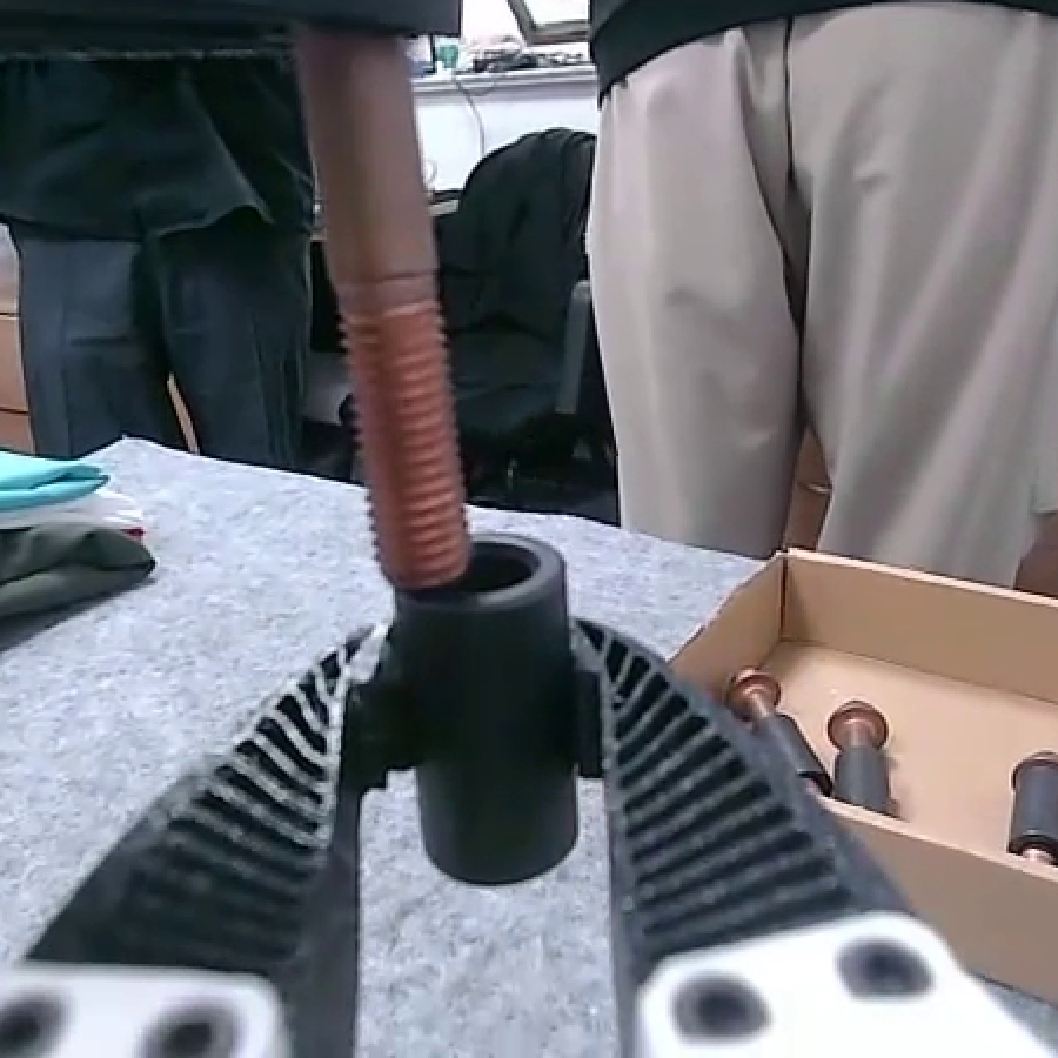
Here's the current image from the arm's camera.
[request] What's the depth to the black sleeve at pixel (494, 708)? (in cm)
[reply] Roughly 12.1 cm
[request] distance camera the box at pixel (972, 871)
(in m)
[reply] Roughly 0.272 m
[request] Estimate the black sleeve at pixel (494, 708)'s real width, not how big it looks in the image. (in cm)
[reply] Roughly 2.4 cm
